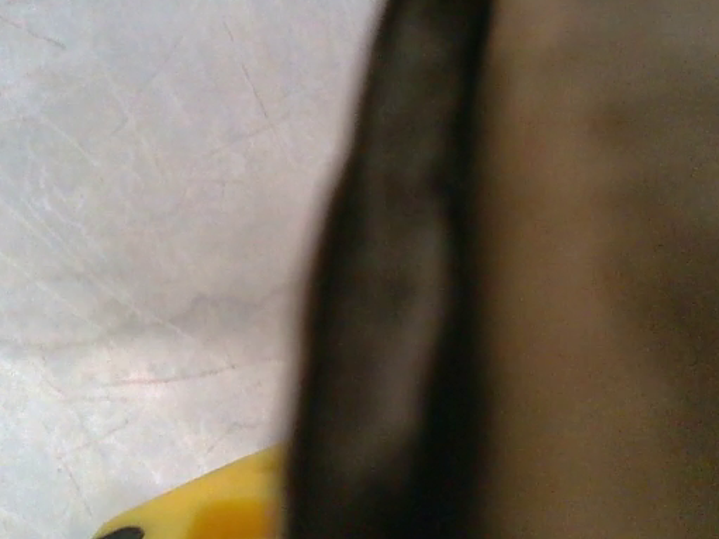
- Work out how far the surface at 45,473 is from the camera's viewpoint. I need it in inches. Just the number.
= 5.1
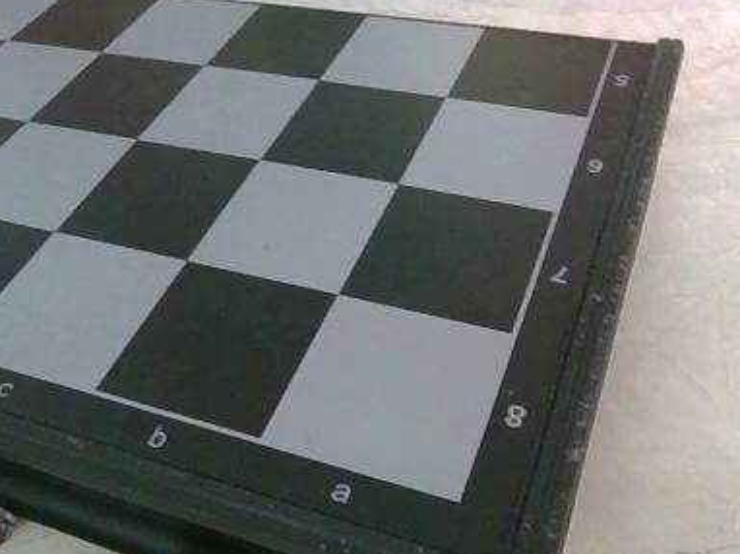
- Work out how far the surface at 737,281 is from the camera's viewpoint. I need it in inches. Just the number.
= 8.5
